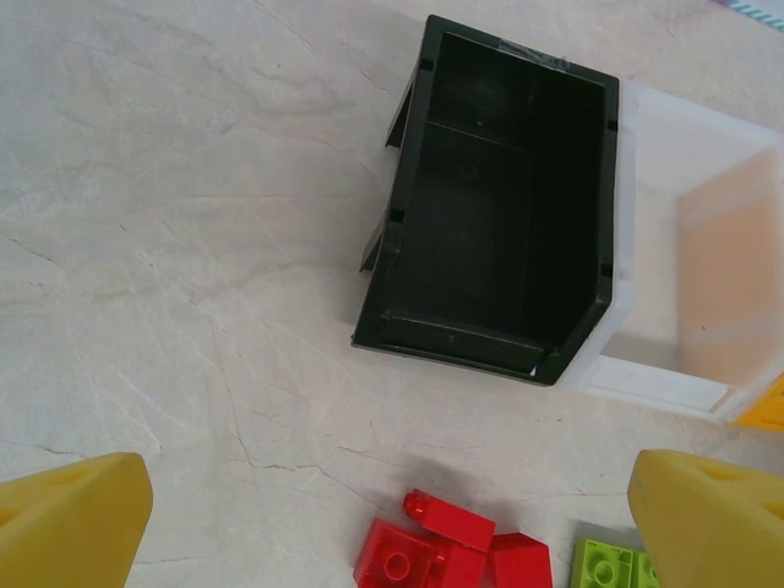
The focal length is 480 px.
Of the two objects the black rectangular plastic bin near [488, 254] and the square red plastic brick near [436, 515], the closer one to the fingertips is the square red plastic brick.
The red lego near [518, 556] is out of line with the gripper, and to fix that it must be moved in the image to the left.
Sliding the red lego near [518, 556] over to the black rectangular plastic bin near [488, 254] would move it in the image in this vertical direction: up.
